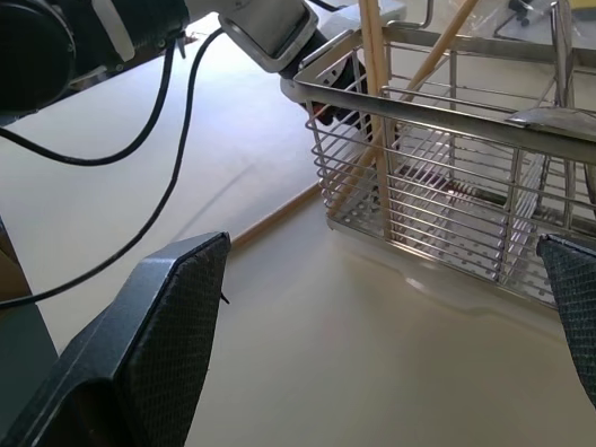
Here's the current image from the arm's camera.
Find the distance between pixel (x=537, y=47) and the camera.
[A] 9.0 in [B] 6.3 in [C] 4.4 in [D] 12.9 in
[A]

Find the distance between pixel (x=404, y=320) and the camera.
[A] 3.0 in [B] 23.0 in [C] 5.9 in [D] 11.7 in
[D]

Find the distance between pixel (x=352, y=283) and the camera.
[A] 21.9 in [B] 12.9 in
[B]

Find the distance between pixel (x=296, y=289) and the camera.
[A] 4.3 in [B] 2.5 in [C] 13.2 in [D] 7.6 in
[C]

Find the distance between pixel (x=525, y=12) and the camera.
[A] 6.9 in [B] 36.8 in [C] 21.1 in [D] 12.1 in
[C]

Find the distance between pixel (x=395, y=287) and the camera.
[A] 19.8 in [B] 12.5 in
[B]

